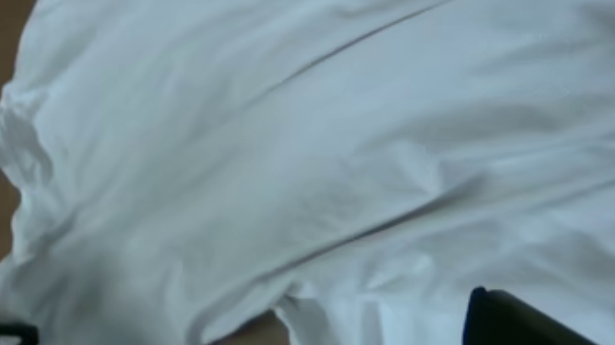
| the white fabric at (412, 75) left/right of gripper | right |
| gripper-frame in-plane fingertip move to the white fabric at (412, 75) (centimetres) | 9.4 to the right, then 4.6 down |
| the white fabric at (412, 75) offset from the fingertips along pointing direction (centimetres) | 21.9 |
